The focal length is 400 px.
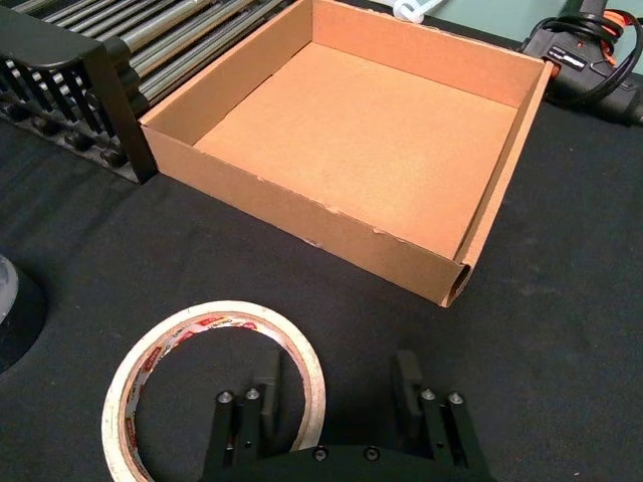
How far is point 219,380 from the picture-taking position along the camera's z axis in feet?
0.59

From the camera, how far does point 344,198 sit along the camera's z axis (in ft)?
0.81

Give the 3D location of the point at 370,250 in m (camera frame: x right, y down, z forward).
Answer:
(0.024, 0.002, 0.203)

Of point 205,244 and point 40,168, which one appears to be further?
point 40,168

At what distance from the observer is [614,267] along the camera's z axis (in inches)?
8.71

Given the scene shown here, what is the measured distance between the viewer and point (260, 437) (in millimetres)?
141

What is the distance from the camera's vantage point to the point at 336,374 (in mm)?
184

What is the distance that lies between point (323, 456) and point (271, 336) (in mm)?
83

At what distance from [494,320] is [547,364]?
30 millimetres

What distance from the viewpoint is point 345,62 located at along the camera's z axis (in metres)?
0.34

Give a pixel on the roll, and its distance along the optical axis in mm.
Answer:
(212, 386), 180 mm

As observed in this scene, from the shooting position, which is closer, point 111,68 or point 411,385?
point 411,385

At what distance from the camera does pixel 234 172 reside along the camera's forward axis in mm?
214

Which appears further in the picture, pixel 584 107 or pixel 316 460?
pixel 584 107

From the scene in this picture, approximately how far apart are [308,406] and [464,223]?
0.458 feet

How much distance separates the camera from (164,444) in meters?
0.17

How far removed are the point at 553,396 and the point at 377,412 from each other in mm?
82

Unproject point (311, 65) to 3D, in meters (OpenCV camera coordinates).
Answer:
(-0.010, -0.153, 0.332)
